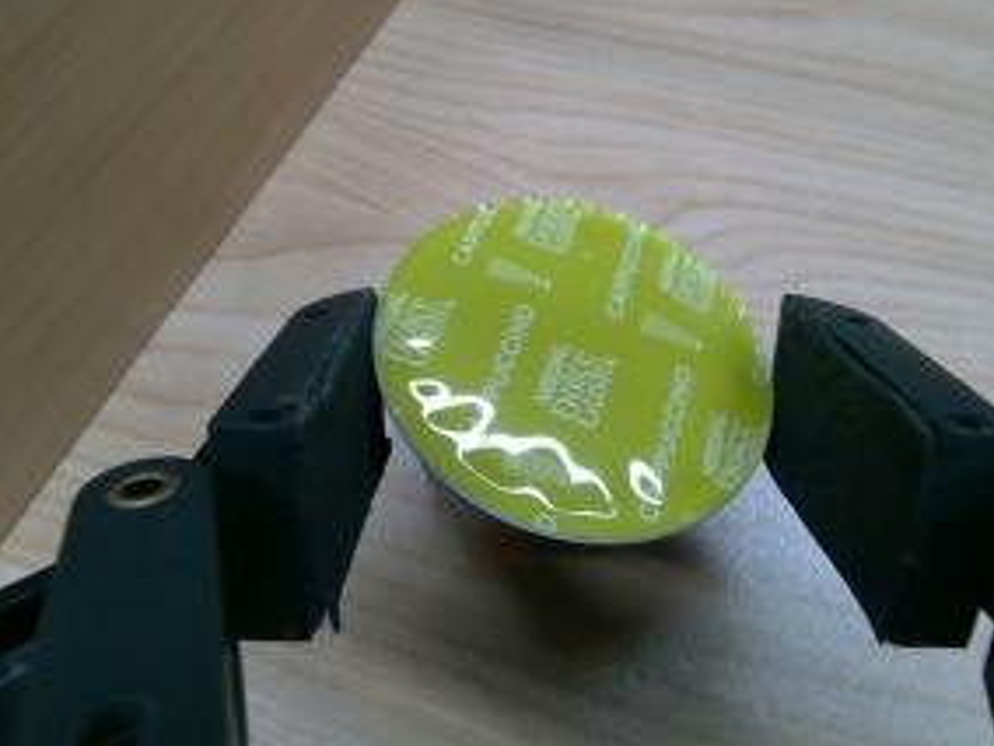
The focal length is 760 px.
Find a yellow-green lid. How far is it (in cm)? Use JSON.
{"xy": [572, 369], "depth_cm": 8.2}
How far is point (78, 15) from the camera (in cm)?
10.5
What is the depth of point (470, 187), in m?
0.160
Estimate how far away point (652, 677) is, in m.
0.112
